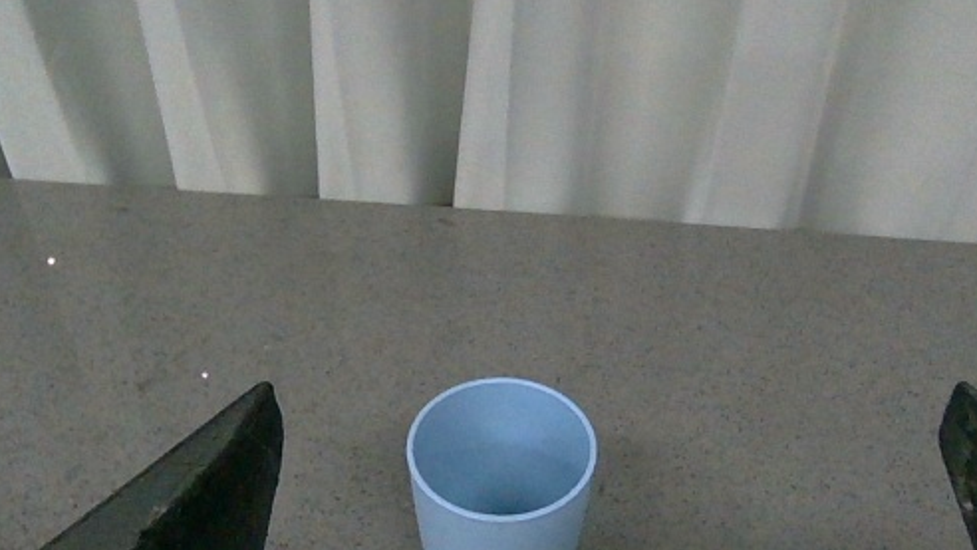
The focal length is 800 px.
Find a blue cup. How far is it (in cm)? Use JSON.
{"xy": [501, 451], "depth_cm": 37.8}
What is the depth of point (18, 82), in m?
0.668
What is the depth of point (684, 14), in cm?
60.7
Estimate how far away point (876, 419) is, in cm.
48.5
